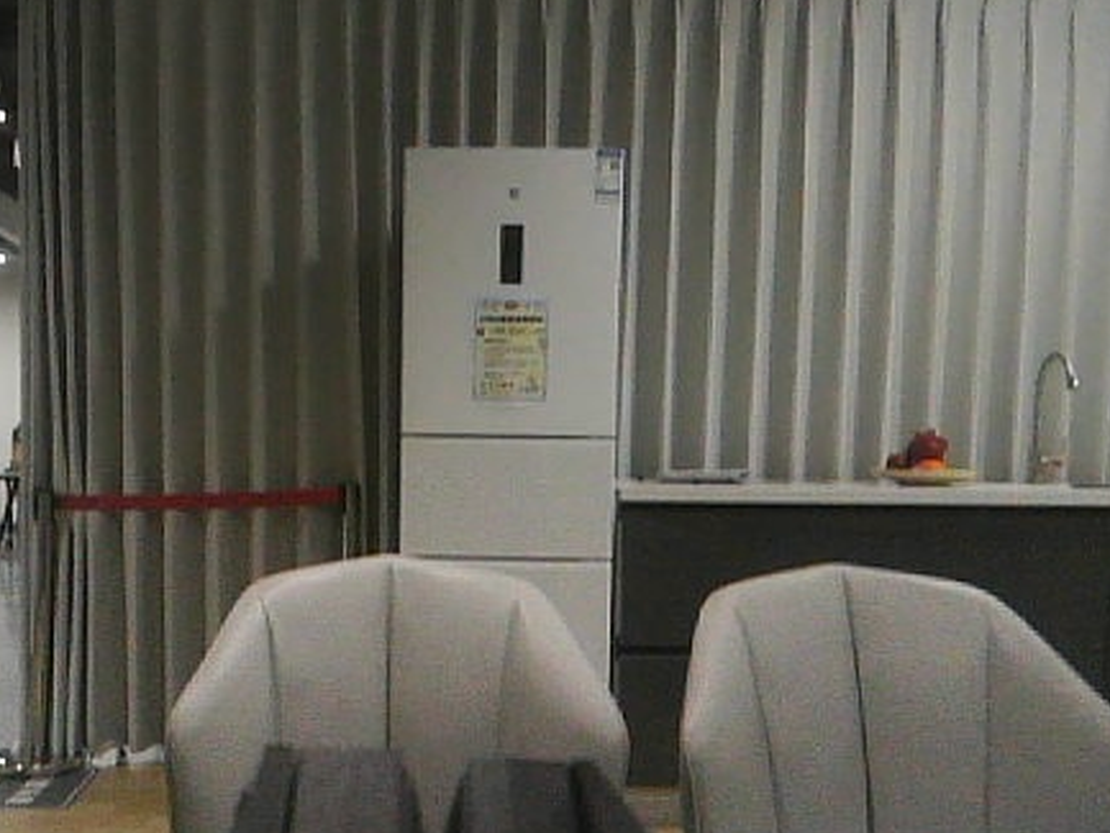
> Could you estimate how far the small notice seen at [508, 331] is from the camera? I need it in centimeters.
It's roughly 317.9 cm from the lens.
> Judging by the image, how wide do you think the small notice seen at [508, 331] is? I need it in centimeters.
It measures about 18.1 cm.
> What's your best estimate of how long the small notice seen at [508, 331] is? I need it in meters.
0.261 m or so.
